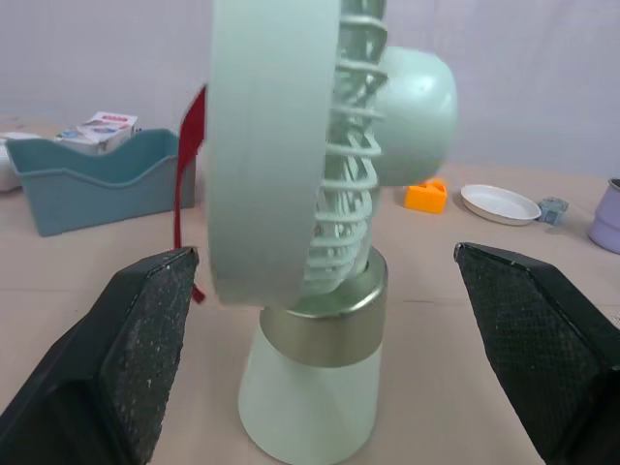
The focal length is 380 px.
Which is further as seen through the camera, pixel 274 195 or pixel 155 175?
pixel 155 175

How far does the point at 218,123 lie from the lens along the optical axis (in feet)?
0.239

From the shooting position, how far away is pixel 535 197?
1.895ft

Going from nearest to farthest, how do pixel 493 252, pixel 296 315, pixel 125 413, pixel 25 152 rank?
pixel 125 413, pixel 493 252, pixel 296 315, pixel 25 152

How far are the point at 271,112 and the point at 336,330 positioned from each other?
0.112m

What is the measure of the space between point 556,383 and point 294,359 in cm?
12.1

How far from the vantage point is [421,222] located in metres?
0.455

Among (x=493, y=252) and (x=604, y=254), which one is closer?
(x=493, y=252)

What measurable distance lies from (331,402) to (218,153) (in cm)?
14.5

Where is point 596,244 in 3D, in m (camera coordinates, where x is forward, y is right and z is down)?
(0.461, 0.350, 0.019)

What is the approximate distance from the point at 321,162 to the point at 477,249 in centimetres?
4.8

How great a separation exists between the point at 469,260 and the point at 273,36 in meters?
0.070

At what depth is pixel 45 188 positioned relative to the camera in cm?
31.0

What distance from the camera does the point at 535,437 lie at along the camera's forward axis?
7.0 centimetres

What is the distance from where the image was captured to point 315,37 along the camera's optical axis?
2.76 inches

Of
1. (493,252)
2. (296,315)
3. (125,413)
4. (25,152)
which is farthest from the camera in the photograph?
(25,152)

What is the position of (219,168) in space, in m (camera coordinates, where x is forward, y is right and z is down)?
(0.076, -0.018, -0.012)

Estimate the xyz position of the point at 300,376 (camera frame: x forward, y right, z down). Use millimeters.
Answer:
(174, -5, 67)

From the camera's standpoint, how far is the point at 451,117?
12.3 cm

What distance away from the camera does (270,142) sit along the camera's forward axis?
0.072 m

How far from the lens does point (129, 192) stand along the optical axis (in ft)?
1.170

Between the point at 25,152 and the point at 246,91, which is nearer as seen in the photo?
the point at 246,91
